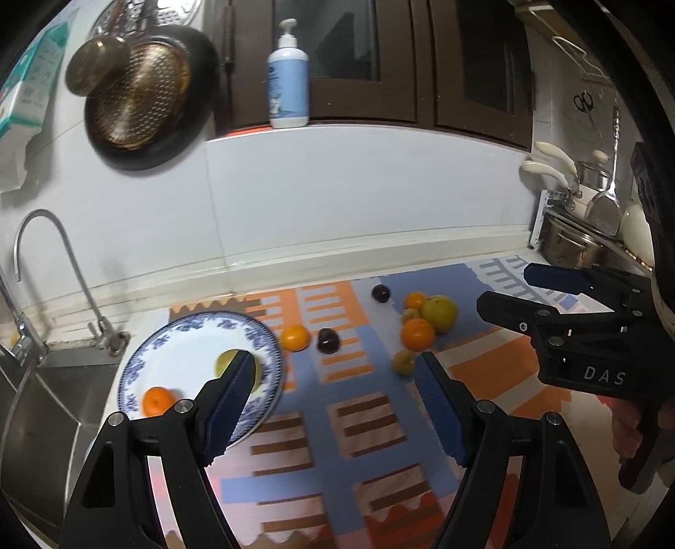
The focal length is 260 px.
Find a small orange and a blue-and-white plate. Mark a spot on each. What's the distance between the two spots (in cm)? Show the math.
Small orange: at (418, 334), depth ≈ 28.0 cm
Blue-and-white plate: at (176, 359), depth ≈ 27.9 cm
Difference in the image plane ≈ 29.9 cm
Depth difference = 28.0 - 27.9 = 0.1 cm
Distance = √(difference in the image plane² + depth difference²) = √(29.9² + 0.1²) = 29.9 cm
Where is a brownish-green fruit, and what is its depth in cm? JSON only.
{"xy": [439, 311], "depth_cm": 29.6}
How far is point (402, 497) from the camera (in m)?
0.153
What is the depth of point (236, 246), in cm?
38.7
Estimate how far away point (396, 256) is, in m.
0.455
